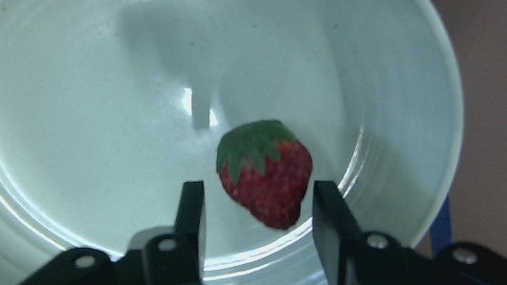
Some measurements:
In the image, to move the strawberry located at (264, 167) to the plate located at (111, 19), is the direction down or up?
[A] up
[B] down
[A] up
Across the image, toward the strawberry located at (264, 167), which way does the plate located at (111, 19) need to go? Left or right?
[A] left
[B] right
[B] right
